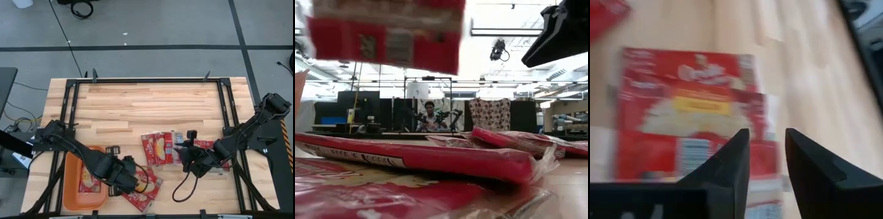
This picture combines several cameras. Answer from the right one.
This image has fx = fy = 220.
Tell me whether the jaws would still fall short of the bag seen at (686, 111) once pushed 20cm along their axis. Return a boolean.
False
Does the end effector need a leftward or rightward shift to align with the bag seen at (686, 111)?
Left
